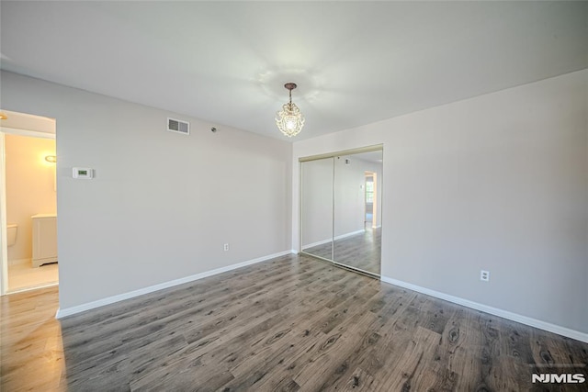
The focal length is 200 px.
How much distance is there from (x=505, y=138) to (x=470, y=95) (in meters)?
0.64

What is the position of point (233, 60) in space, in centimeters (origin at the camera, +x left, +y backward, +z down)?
(55, -185, -124)

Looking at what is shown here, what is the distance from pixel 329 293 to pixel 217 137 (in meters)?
3.09

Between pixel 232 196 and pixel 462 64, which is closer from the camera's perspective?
pixel 462 64

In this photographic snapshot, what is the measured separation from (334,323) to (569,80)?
3404 mm

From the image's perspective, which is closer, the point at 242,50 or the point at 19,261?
the point at 242,50

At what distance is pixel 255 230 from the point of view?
13.6 feet

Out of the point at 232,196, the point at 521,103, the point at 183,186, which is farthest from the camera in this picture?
the point at 232,196

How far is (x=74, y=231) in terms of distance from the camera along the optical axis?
7.66ft

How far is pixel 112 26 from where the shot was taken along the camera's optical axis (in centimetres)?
149

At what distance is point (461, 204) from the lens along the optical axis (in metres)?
2.59

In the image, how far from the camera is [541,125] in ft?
6.95

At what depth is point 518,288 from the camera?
87.9 inches

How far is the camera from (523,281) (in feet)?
7.25

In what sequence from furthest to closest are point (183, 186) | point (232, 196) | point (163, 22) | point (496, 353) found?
point (232, 196) > point (183, 186) > point (496, 353) > point (163, 22)

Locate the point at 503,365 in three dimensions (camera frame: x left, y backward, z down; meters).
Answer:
(-1.73, -1.67, 1.40)

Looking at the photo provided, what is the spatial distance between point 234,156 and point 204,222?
130 centimetres

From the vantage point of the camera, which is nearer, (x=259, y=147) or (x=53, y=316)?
(x=53, y=316)

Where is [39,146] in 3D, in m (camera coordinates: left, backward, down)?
(4.79, -3.80, -0.93)

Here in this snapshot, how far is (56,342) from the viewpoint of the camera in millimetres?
1902

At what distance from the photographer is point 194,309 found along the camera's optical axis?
96.8 inches

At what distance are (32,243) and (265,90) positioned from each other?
4932 millimetres

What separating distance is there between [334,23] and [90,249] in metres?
3.46
